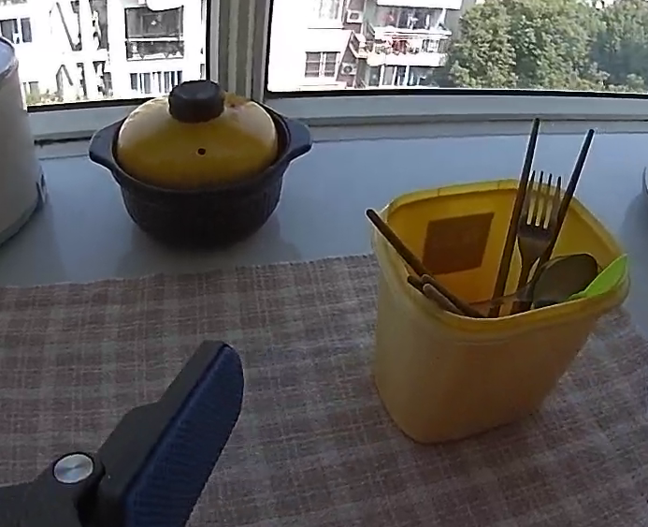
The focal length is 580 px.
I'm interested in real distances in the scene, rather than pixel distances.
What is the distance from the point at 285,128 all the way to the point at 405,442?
299mm

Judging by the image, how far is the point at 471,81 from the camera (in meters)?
0.724

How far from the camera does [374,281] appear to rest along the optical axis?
1.618ft

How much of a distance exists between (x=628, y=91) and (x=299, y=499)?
2.565 feet

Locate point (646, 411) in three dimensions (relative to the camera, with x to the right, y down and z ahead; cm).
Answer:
(24.6, 12.4, 39.4)

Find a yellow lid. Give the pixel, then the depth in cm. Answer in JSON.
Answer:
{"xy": [199, 168], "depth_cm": 45.0}

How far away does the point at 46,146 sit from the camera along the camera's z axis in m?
0.605

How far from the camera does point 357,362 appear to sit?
428 mm

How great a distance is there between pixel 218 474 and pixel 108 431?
0.083 meters

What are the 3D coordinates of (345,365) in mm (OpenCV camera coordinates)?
(15, 76, 426)

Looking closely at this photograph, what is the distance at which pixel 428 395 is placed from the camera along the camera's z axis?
0.334 meters

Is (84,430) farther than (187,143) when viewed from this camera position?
No

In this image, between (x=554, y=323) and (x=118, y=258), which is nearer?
(x=554, y=323)

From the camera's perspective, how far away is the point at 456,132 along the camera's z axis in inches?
27.44

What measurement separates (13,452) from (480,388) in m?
0.315

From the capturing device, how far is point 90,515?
75 millimetres

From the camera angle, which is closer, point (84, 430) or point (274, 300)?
point (84, 430)

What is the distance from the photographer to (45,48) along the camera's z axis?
57.4 centimetres
